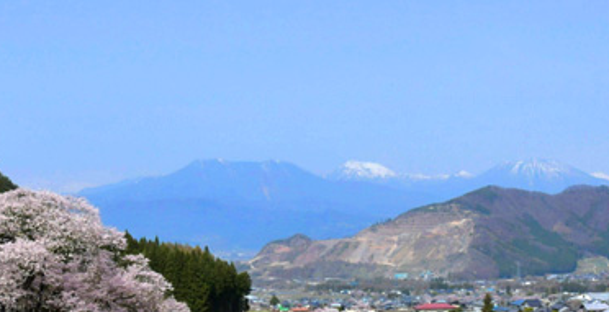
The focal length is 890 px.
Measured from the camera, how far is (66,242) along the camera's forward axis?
37.8m

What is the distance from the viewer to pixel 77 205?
41346mm

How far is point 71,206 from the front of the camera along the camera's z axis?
41.2m

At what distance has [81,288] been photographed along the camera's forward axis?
37.0 meters

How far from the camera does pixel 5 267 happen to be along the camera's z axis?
35783mm

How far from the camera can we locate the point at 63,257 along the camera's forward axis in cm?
3791

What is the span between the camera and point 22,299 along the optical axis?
3687 centimetres

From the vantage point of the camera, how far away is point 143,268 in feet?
136

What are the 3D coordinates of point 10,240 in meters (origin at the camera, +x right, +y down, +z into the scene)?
(-13.11, 3.79, 38.43)

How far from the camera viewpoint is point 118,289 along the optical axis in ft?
127
